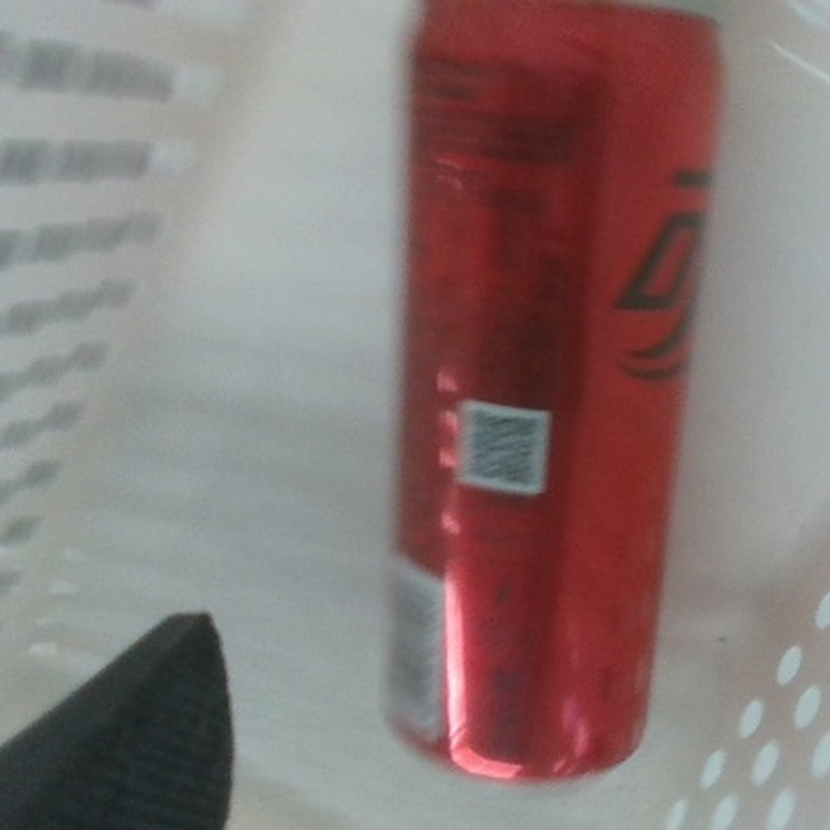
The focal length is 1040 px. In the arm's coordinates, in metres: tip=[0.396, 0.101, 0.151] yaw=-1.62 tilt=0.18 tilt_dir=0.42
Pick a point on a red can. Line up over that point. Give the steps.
Red can: pixel (536, 676)
Where the gripper would land: (580, 499)
Error right in the picture ≈ -0.009 m
Error up in the picture ≈ -0.035 m
Picture right, in the arm's axes = (cos(yaw), sin(yaw)) = (cos(-1.62), sin(-1.62)) = (-0.049, -0.999)
Picture up, in the arm's axes = (-sin(yaw), cos(yaw)) = (0.999, -0.049)
Move = error right · picture right + error up · picture up = -0.009 · (-0.049, -0.999) + (-0.035) · (0.999, -0.049) = (-0.035, 0.011) m
New position = tip + move = (0.396, 0.101) + (-0.035, 0.011) = (0.361, 0.112) m
Distance to move = √((-0.035)² + 0.011²) = 0.037 m
Lined up already (within 0.02 m)? 0.037 ≥ 0.02, so no
